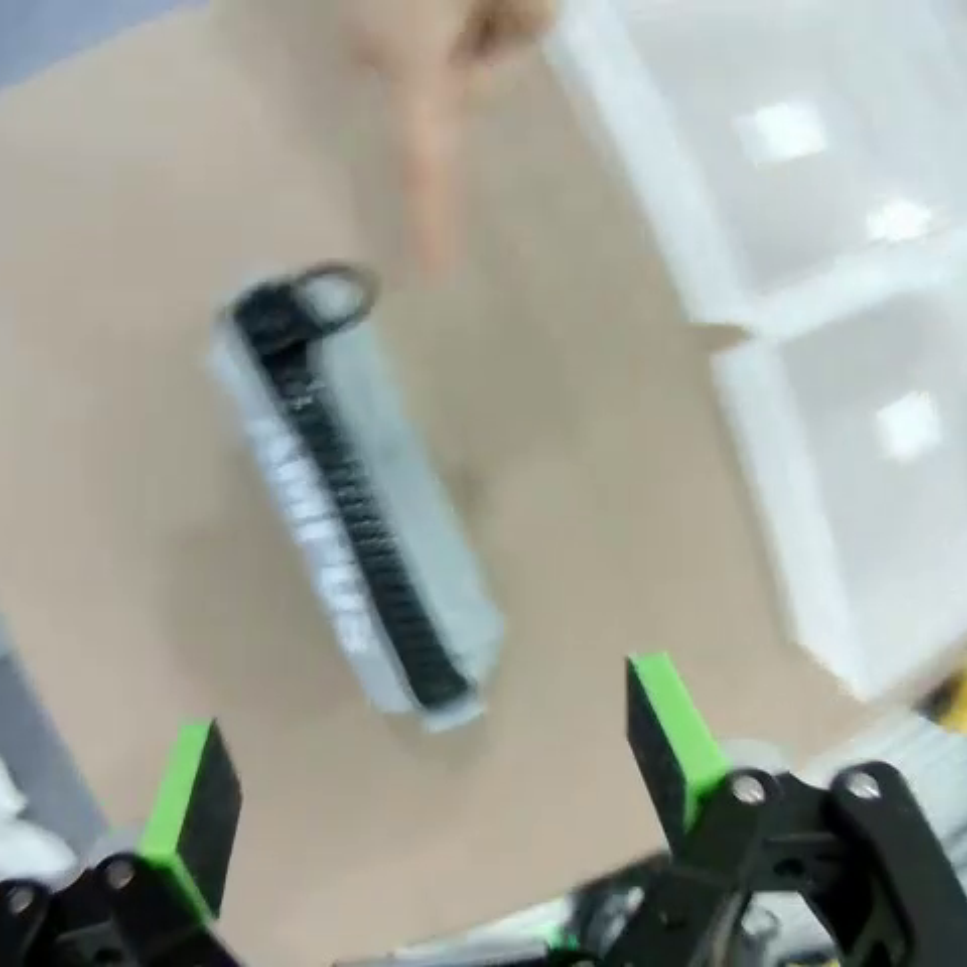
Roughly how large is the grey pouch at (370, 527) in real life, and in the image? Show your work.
Physical size ≈ 22.0 cm
Endpoints: (277, 280), (446, 726)
Size in pixels = √((446 - 277)² + (726 - 280)²) = 477 px
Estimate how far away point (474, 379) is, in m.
0.382
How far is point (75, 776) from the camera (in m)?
1.256
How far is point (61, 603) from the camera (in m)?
0.375
